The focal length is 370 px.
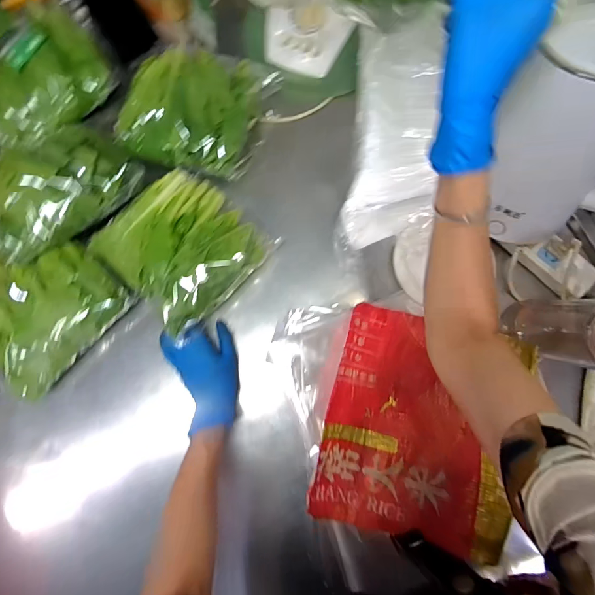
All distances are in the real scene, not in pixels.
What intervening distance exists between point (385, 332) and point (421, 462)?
17.4 cm

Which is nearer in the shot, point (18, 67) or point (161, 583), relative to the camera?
point (161, 583)

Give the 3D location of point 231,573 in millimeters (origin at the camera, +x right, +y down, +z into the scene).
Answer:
(-92, 382, 516)

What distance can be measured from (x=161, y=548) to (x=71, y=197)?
0.42 metres

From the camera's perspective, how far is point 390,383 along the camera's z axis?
1.683 feet

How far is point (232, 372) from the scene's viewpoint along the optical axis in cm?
53.2

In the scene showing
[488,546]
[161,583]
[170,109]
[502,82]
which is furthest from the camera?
[170,109]

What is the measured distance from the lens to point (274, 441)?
0.54 metres

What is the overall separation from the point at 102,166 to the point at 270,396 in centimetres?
38.5

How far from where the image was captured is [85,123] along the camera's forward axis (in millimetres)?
578

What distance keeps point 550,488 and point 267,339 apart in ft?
1.21

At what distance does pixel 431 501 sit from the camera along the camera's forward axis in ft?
1.53

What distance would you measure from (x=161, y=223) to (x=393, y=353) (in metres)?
0.36

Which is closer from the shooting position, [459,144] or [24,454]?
[459,144]

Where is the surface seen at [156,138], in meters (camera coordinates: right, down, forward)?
(-0.197, -0.222, 0.519)

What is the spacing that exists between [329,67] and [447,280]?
0.40 m

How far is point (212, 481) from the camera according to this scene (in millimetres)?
445

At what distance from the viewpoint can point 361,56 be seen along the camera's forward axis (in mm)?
551

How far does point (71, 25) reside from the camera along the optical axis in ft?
1.77

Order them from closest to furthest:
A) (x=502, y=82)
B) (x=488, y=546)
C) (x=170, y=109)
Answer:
(x=502, y=82) → (x=488, y=546) → (x=170, y=109)

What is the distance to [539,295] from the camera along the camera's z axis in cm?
55.1

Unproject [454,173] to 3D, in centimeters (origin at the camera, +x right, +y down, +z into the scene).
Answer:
(12.7, -10.1, 30.2)

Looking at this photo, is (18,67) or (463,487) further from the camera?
(18,67)
